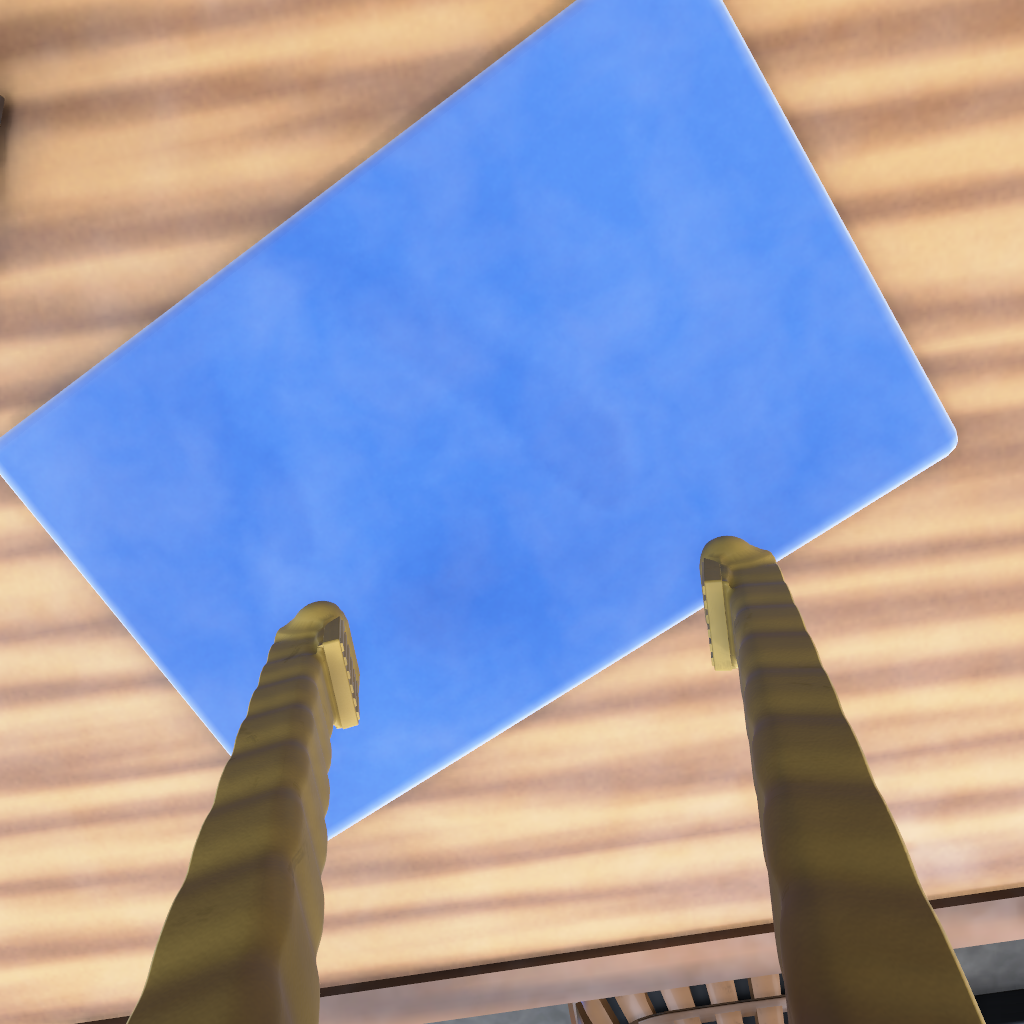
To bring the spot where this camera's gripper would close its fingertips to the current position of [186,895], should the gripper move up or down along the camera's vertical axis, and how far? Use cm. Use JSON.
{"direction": "down", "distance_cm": 1.8}

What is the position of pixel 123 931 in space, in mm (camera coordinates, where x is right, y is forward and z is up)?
(-244, 351, -263)

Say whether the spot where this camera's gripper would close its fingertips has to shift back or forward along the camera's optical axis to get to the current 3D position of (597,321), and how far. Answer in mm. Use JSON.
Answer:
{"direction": "forward", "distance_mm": 39}

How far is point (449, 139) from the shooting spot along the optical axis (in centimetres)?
25.7

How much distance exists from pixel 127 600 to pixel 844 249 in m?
0.398

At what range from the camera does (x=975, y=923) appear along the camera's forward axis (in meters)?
0.339

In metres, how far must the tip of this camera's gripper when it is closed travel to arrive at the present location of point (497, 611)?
0.065

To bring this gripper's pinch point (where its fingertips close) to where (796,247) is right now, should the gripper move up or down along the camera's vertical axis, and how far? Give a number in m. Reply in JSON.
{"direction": "up", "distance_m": 0.167}

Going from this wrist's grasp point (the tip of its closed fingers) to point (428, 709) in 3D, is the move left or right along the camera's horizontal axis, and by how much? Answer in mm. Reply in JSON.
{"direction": "left", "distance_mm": 51}

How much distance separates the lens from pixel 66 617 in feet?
1.042

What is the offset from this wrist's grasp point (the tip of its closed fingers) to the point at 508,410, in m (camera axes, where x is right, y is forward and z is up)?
(-0.007, 0.046, 0.093)

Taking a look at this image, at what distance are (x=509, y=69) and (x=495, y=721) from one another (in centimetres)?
31.7

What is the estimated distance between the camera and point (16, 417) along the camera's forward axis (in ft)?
0.984

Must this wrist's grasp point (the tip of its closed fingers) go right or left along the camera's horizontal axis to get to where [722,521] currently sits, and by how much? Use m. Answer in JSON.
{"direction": "right", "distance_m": 0.101}

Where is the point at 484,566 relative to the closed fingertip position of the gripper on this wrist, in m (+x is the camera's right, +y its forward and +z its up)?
(-0.020, 0.059, 0.014)

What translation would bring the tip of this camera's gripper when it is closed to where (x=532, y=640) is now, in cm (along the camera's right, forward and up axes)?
(0.5, 6.5, -2.5)

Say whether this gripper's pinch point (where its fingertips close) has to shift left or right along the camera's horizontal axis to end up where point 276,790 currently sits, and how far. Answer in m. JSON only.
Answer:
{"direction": "left", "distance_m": 0.053}

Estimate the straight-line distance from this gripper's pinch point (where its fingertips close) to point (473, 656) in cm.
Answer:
8.0

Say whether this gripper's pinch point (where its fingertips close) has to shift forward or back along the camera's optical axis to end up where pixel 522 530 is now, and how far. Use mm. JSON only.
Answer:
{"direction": "forward", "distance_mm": 56}

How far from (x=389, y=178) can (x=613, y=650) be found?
0.256 metres
